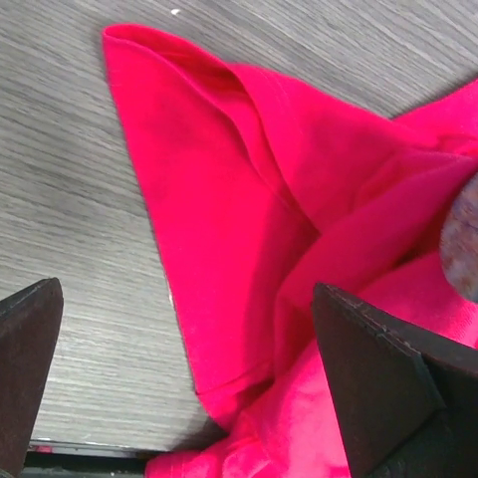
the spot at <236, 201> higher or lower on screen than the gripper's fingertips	higher
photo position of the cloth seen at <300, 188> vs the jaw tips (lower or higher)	higher
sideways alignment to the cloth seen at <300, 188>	0.057 m to the right
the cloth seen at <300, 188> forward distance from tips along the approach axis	0.076 m
